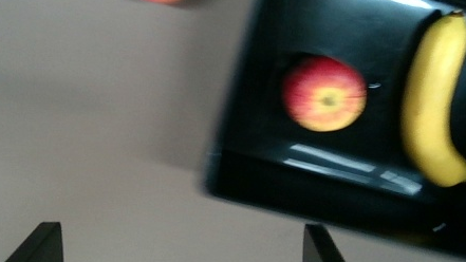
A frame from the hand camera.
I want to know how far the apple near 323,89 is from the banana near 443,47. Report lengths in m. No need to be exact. 0.13 m
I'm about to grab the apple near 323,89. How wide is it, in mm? 77 mm
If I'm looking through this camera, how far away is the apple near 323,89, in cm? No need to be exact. 37 cm
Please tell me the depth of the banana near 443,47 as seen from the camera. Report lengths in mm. 395 mm
